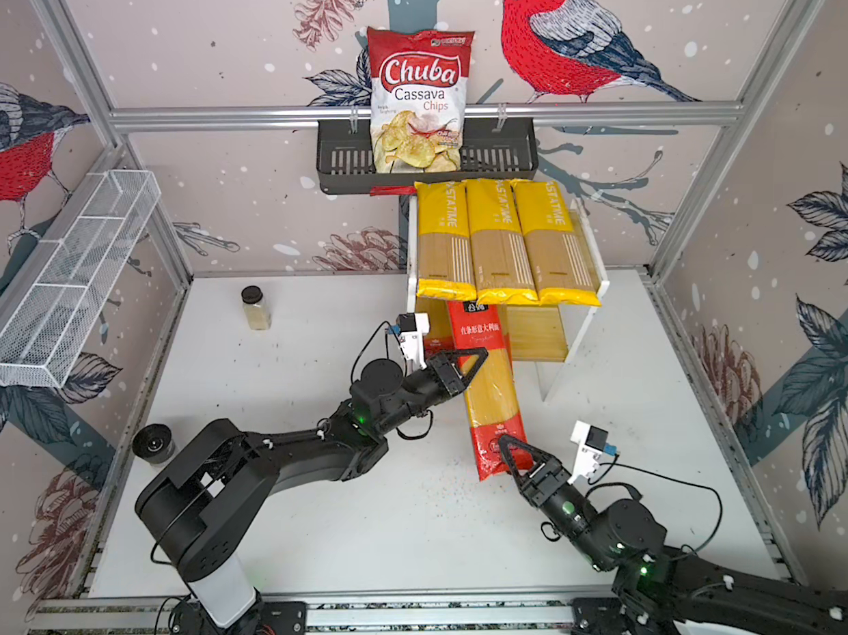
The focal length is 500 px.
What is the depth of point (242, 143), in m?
1.02
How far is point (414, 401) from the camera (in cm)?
71.5
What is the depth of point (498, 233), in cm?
79.3
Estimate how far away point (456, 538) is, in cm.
83.8
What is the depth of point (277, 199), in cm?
112.4
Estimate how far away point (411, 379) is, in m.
0.73
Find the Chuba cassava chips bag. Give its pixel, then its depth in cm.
(410, 136), 89.1 cm
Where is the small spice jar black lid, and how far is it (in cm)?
(258, 315), 108.9 cm
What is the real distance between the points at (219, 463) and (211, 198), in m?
0.77
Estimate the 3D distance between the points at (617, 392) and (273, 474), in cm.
78.5
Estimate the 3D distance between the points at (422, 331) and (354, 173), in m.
0.37
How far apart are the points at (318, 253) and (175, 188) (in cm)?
35.0
